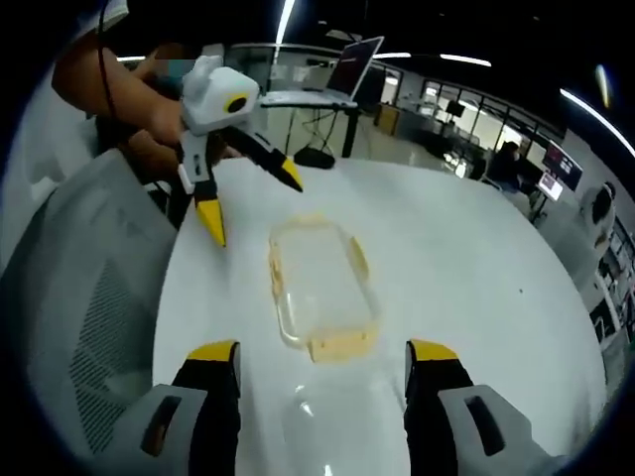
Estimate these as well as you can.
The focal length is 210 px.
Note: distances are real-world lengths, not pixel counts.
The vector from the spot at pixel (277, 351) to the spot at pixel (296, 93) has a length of 75.7cm.
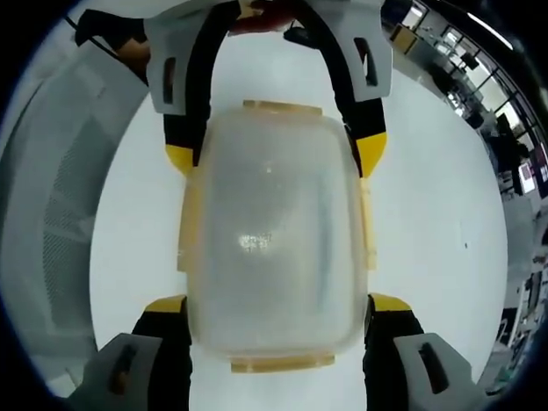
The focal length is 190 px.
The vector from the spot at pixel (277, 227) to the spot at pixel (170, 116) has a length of 10.3cm.
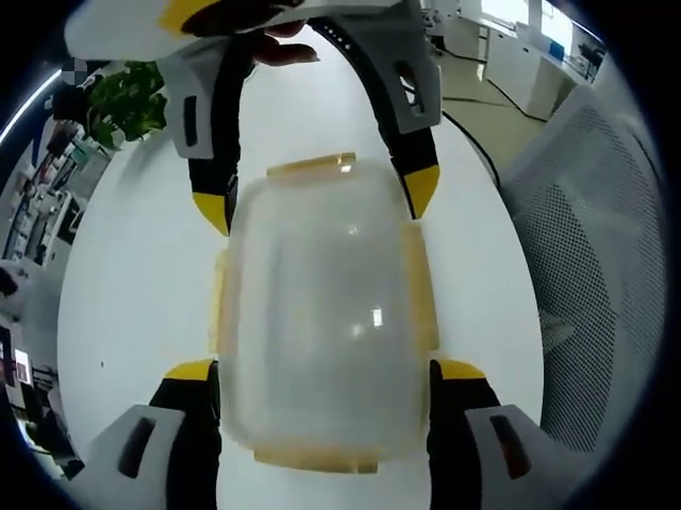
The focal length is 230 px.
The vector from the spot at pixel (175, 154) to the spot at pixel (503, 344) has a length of 59.8cm.
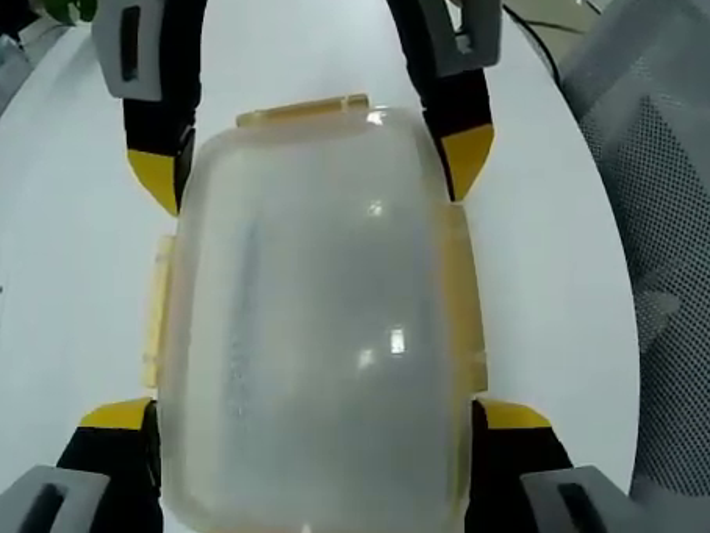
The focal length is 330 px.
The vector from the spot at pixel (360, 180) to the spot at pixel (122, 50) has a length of 11.4cm.
